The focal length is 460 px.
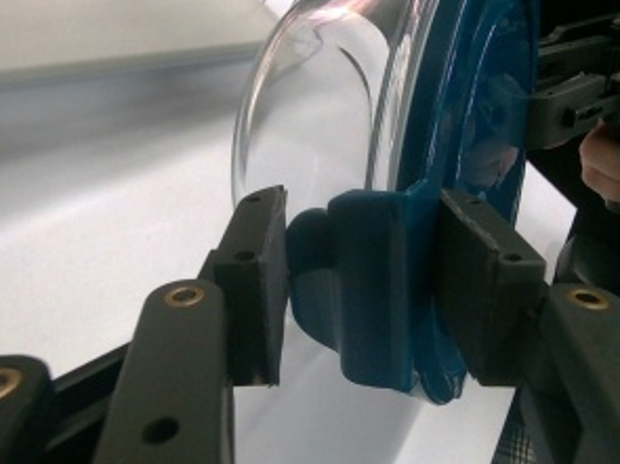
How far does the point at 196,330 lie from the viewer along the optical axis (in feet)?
0.226

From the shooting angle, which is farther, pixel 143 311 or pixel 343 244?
pixel 343 244

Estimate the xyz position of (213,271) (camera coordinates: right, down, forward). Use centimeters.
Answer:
(-1.8, 0.7, 8.6)

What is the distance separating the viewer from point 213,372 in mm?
61

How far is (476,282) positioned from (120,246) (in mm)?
174

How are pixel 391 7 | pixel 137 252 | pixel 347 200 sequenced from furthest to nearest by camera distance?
1. pixel 137 252
2. pixel 391 7
3. pixel 347 200

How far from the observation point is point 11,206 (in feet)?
0.655

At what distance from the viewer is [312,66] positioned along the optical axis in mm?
143

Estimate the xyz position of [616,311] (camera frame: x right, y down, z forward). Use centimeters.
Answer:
(4.9, 1.3, 7.0)

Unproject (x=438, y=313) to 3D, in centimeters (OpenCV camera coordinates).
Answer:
(3.5, 2.2, 12.2)

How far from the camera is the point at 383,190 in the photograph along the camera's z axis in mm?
111

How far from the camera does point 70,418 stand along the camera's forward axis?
6.8cm

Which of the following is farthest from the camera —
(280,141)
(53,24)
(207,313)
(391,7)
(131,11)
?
(131,11)

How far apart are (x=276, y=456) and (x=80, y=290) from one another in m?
0.108

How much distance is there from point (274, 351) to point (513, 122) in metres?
0.145

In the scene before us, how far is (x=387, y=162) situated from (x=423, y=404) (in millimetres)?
185

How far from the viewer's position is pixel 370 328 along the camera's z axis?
115 mm

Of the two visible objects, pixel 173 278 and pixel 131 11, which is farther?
pixel 131 11

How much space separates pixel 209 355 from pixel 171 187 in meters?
0.199

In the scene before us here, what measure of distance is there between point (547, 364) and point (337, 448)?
0.522 ft

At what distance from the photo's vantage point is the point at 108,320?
192 mm

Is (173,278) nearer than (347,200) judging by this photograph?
No

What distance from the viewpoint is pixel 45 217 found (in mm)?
204
